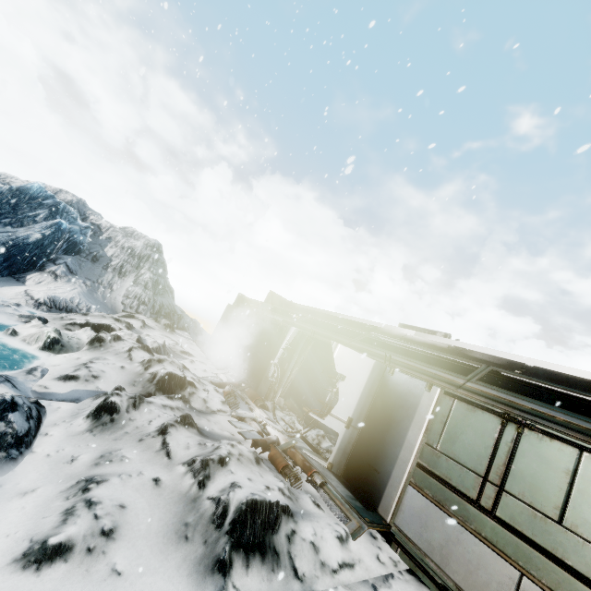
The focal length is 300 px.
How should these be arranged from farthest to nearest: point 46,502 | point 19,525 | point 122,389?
point 122,389
point 46,502
point 19,525

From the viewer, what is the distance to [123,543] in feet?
11.3

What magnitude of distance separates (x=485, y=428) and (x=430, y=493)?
146 cm

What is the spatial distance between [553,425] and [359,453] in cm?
362

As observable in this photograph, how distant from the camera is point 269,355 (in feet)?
38.8

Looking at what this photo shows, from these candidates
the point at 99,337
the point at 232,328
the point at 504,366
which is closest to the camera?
the point at 504,366

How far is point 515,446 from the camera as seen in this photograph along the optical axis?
4.47 meters

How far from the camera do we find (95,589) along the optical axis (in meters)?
2.98

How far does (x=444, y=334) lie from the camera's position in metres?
12.5

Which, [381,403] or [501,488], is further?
[381,403]

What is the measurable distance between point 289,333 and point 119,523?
691 centimetres

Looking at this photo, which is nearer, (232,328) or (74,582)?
(74,582)

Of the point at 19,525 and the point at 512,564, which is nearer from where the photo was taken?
the point at 19,525

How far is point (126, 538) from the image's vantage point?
11.5ft

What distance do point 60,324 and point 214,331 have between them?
7.94 meters

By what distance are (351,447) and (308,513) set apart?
7.01 feet

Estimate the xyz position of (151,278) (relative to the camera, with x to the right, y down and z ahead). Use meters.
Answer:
(-9.28, -1.10, 19.09)

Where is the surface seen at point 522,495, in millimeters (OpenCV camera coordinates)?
(3201, 2823, 4172)

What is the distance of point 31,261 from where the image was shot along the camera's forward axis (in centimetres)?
1460

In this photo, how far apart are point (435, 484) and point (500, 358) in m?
4.33

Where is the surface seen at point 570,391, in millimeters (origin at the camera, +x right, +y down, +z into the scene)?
(4783, 1664, 5145)

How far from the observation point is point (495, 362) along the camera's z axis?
7.60 m

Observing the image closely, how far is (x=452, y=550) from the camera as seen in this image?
448 centimetres
